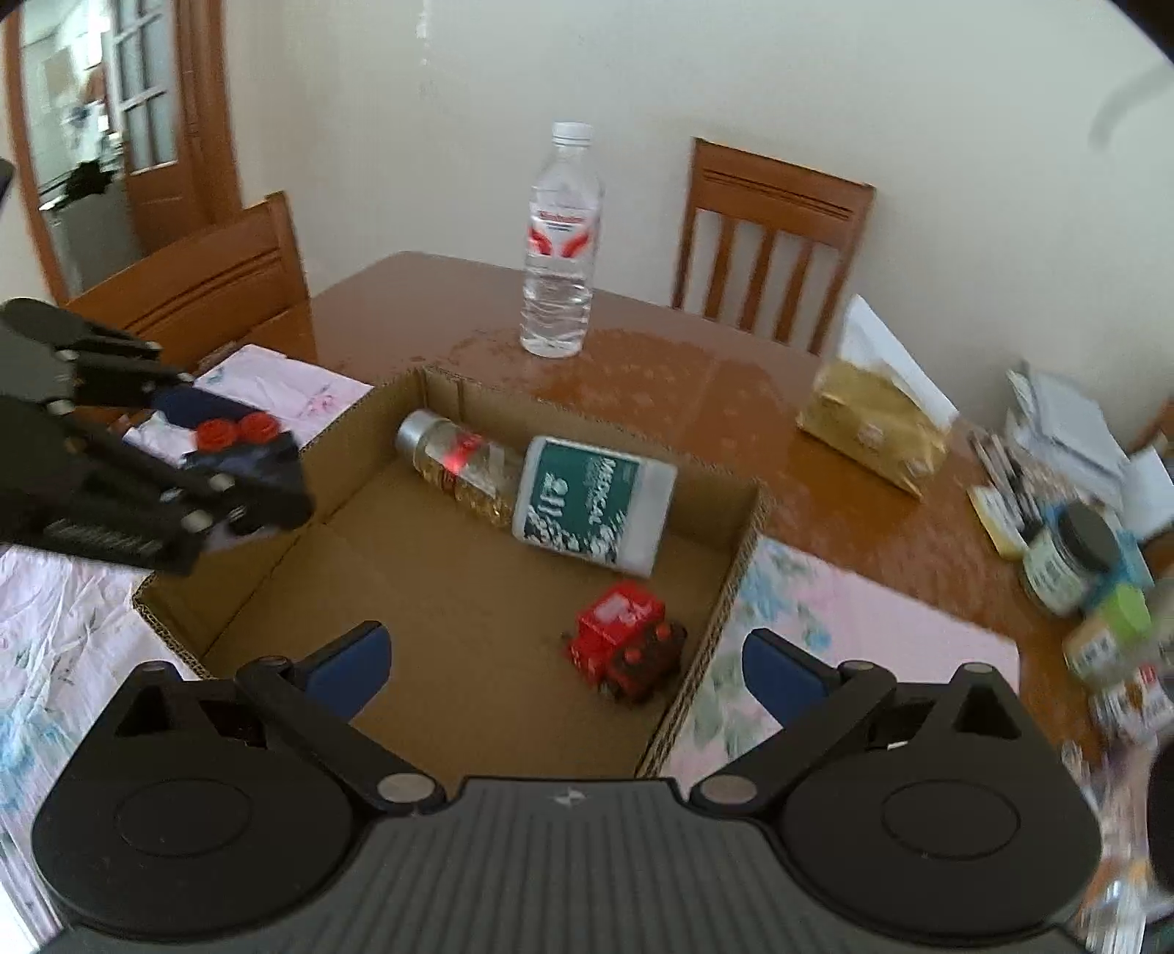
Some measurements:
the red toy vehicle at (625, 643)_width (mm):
50
